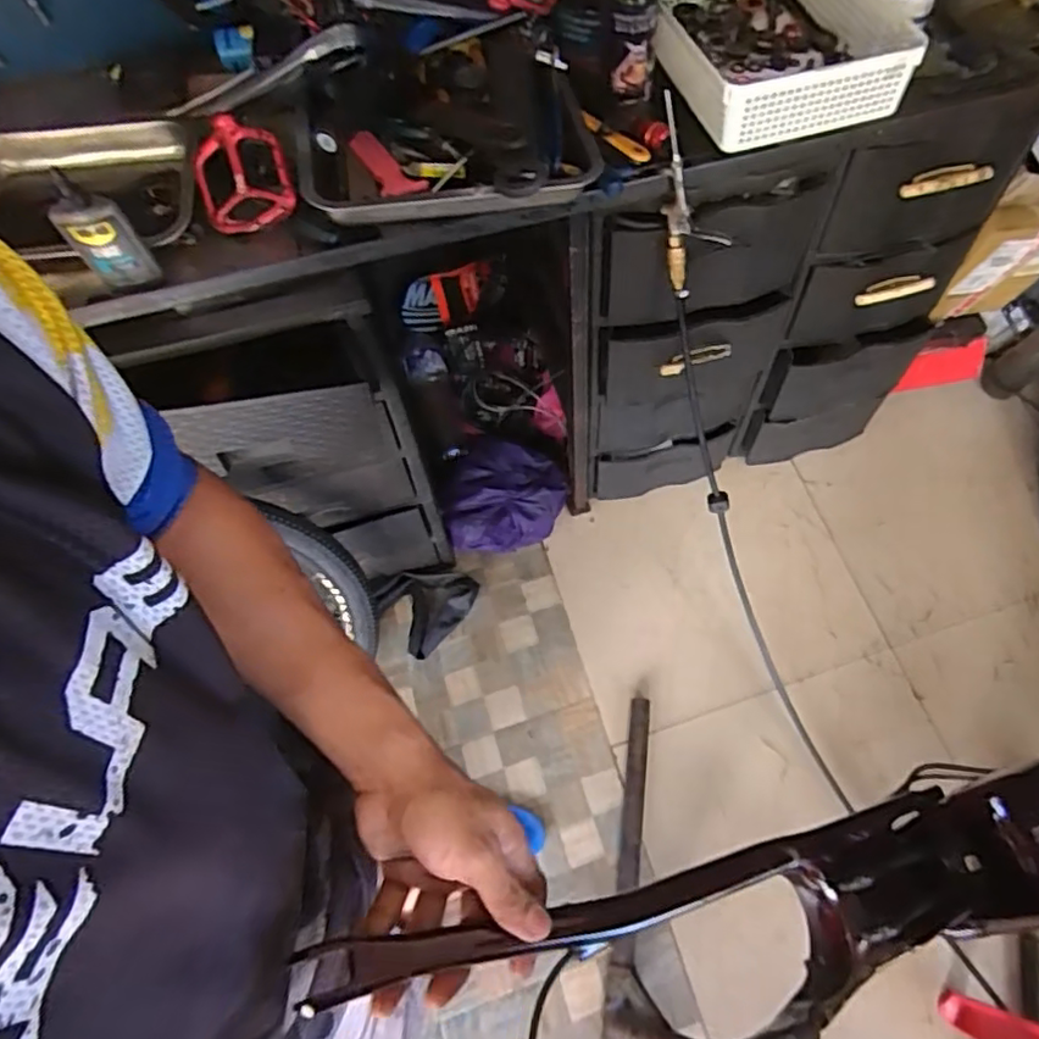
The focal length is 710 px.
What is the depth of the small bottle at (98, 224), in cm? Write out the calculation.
Opposite edges: (56, 174), (147, 286)
Actual size ≈ 14.0 cm
Apparent size = √((147 - 56)² + (286 - 174)²) = 144 px
Distance = focal length · actual size / apparent size = 710 · 14.0 / 144 = 69.0 cm
